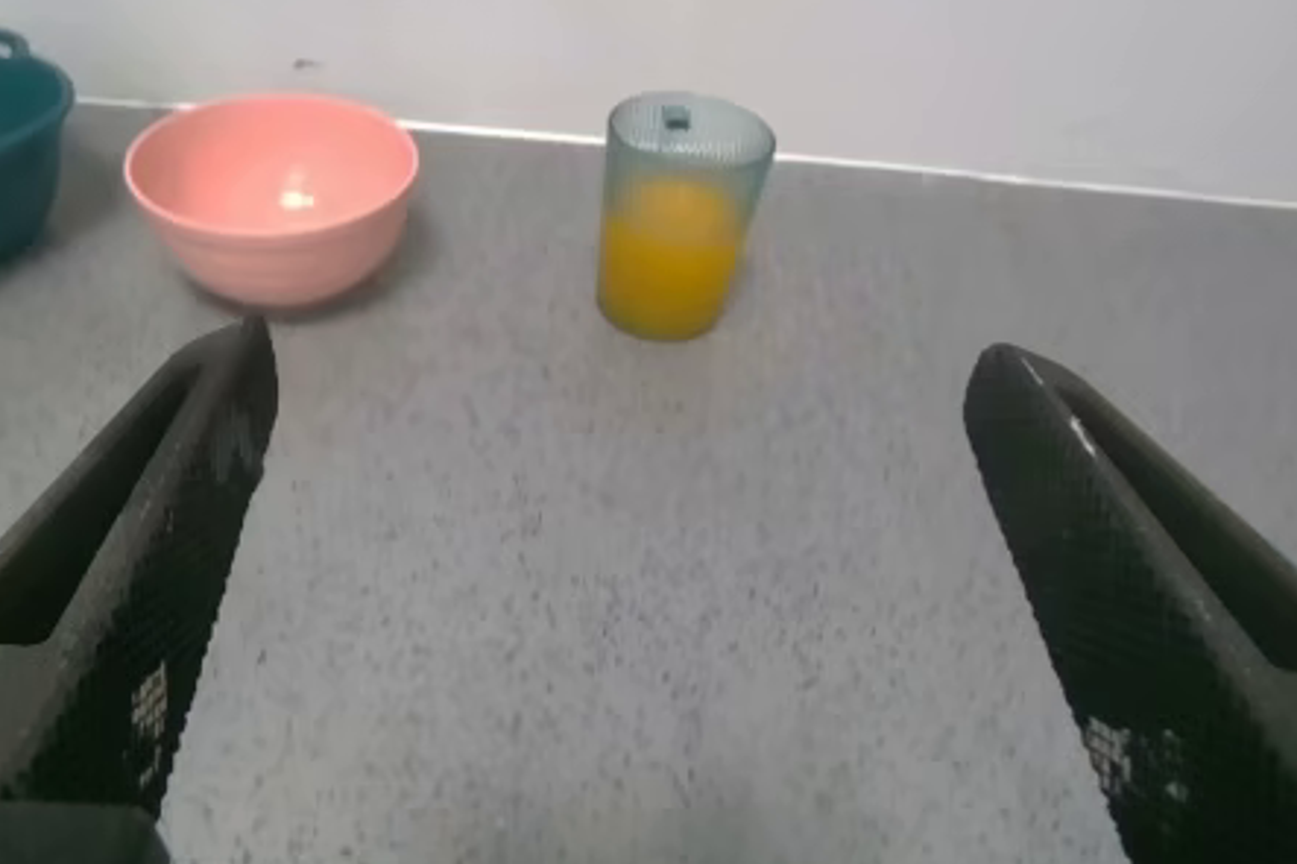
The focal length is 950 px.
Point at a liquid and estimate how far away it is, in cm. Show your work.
Pixel: (674, 226)
Endpoints: (600, 251), (737, 265)
Size in the image = √((737 − 600)² + (265 − 251)²) = 138 px
Real size ≈ 7.1 cm
Depth = focal length × real size / size in the image = 950 × 7.1 / 138 = 48.9 cm
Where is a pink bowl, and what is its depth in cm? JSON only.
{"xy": [270, 177], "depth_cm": 55.5}
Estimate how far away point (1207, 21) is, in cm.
62.4
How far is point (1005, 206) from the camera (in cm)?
66.8
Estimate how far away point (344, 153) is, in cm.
54.9
